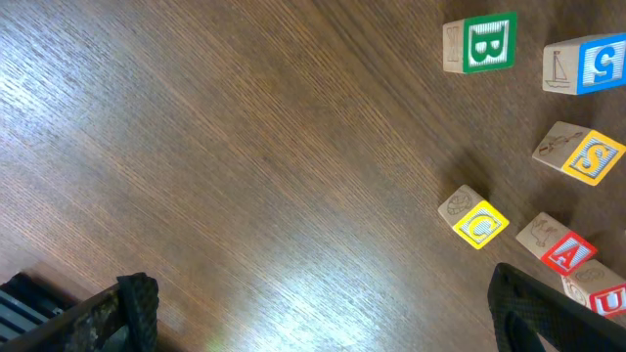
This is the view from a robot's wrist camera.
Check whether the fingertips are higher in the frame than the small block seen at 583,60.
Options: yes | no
no
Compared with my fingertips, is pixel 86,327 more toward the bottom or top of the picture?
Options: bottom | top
bottom
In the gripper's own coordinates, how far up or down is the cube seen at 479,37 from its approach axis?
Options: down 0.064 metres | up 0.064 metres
up 0.064 metres
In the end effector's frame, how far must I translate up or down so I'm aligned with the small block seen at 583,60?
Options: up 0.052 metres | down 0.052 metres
up 0.052 metres
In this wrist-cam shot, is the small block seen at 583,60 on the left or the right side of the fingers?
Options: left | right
right
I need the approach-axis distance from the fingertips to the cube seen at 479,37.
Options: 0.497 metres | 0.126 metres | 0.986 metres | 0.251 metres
0.126 metres
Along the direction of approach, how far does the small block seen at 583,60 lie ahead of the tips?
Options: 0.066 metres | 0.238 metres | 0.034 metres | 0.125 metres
0.125 metres
